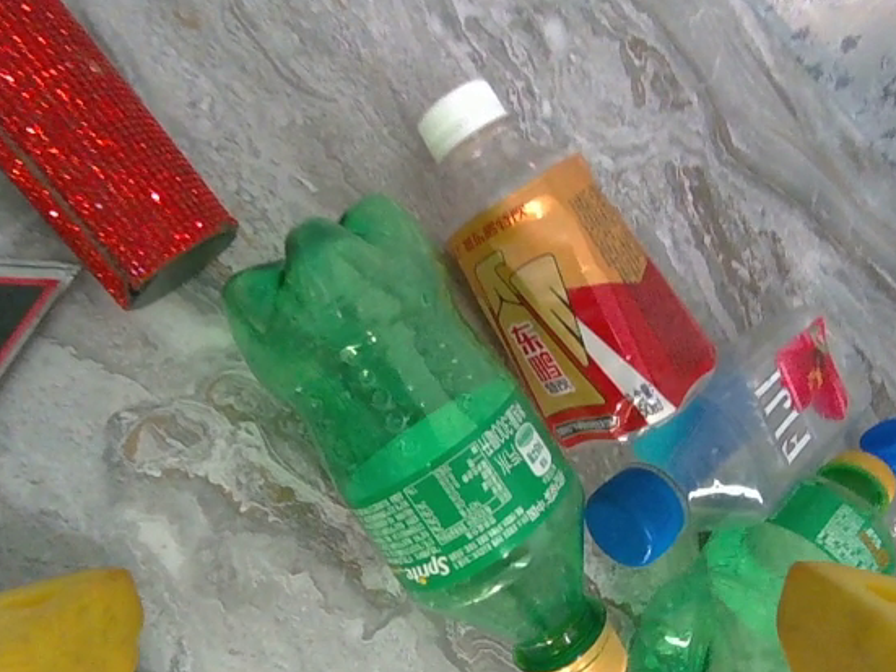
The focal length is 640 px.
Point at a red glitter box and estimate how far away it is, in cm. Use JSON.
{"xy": [28, 83], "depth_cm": 15.3}
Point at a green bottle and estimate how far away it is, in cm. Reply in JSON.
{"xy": [451, 474], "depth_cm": 16.2}
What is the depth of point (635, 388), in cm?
20.5
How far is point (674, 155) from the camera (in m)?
0.339
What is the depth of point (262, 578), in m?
0.186
